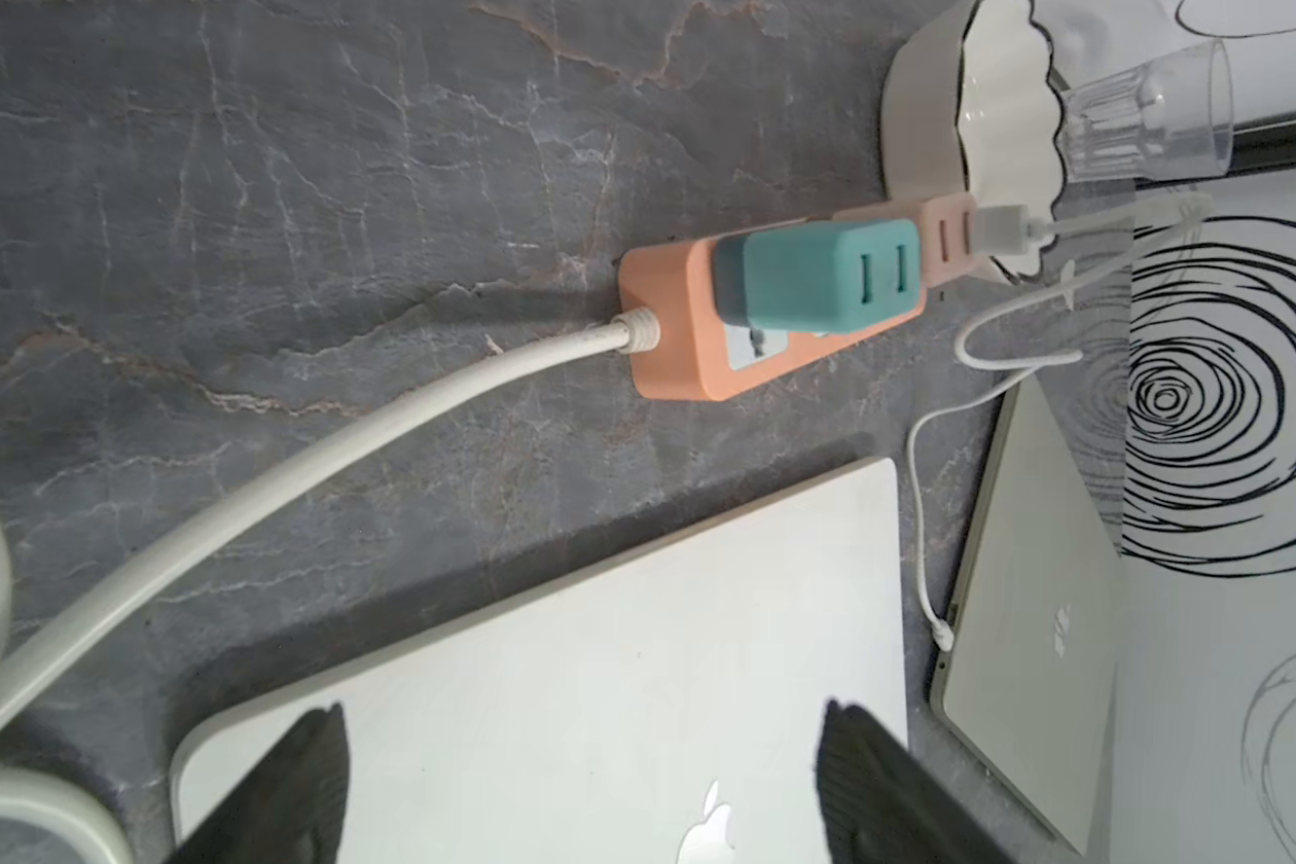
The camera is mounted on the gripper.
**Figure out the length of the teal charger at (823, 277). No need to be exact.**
~6 centimetres

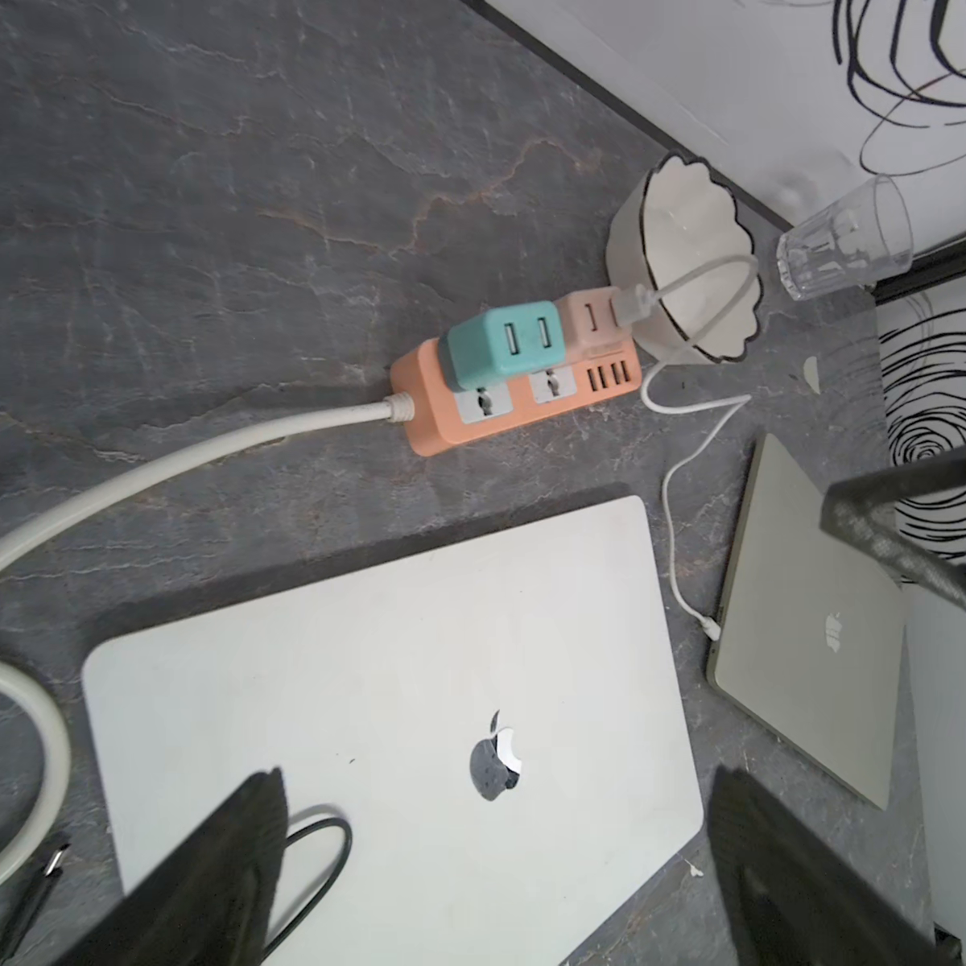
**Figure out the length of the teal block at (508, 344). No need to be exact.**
~5 centimetres

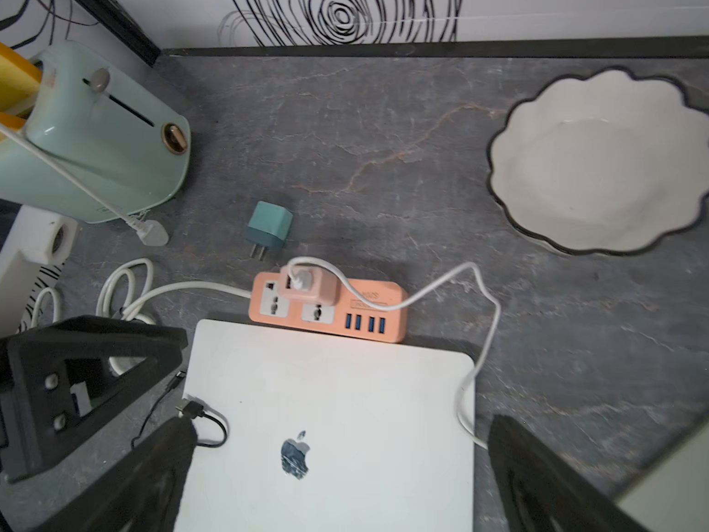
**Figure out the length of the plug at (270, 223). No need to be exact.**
~7 centimetres

